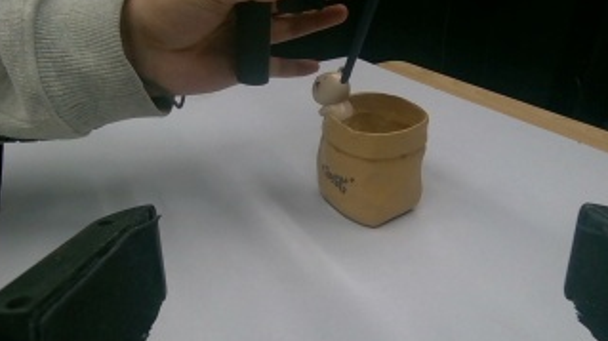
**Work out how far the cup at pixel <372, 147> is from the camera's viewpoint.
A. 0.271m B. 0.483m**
A.

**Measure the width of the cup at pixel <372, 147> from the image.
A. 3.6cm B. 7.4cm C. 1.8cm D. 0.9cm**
B.

